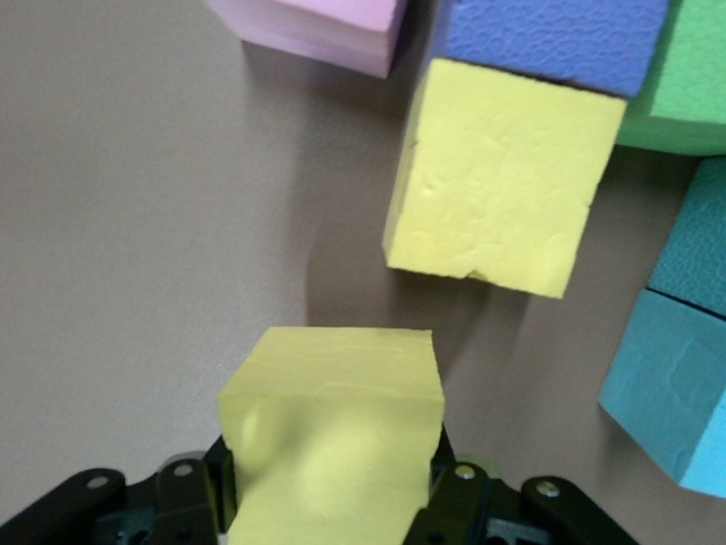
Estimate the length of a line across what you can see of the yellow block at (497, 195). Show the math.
Physical size ≈ 6.0 cm
Edges: (478, 277), (525, 77)
Size in pixels = √((525 - 478)² + (277 - 77)²) = 205 px
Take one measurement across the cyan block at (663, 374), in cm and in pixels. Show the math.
Physical size ≈ 6.8 cm
Edges: (663, 295), (663, 469)
Size in pixels = 469 - 295 = 174 px
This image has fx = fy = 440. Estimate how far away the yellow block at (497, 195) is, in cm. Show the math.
Depth = focal length × physical size / size in pixels = 440 × 6.0 / 205 = 12.9 cm
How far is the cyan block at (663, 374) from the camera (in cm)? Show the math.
Depth = focal length × physical size / size in pixels = 440 × 6.8 / 174 = 17.2 cm
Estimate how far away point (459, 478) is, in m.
0.112
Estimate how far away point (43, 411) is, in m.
0.219
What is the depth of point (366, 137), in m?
0.185
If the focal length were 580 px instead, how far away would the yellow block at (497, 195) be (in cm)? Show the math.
Depth = focal length × physical size / size in pixels = 580 × 6.0 / 205 = 17.0 cm
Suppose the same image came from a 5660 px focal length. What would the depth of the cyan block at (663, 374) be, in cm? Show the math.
Depth = focal length × physical size / size in pixels = 5660 × 6.8 / 174 = 221.2 cm
